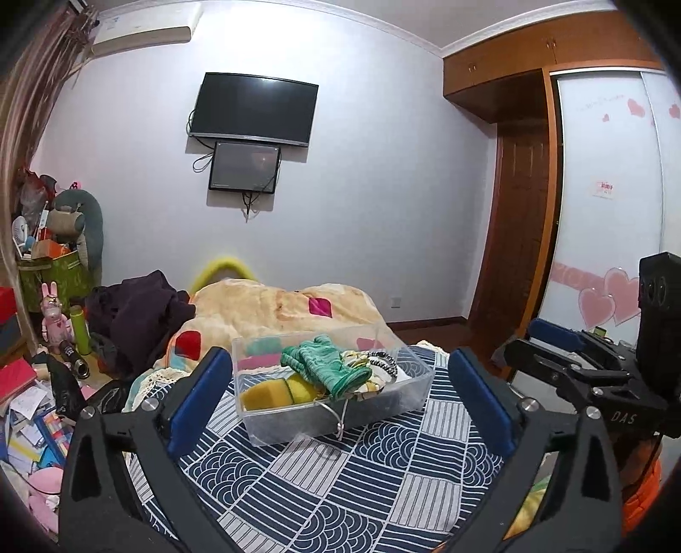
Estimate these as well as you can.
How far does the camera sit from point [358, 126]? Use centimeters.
~156.0 centimeters.

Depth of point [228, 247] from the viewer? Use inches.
~58.8 inches.

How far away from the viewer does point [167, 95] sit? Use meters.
~1.050 meters.

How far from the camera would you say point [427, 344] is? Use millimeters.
~548 millimeters.

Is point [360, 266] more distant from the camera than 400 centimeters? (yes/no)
No.

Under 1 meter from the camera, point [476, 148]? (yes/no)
No.

